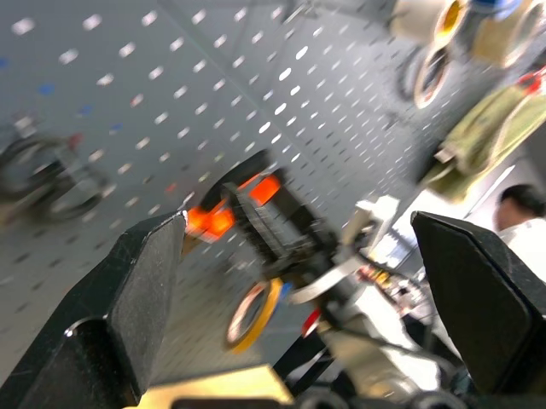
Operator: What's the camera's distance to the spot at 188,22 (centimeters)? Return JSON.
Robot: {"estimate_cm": 21.5}
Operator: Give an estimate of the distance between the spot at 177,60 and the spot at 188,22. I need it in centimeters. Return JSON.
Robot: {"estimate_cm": 2.5}
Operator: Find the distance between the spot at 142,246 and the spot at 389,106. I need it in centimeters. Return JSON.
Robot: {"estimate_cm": 44.8}
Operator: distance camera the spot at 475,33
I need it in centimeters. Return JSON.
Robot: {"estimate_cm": 49.2}
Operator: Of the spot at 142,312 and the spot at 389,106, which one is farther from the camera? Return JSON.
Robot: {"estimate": "spot at 389,106"}
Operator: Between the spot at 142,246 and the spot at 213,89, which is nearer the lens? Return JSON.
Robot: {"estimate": "spot at 142,246"}
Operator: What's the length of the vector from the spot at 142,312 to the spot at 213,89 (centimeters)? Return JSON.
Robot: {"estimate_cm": 21.8}
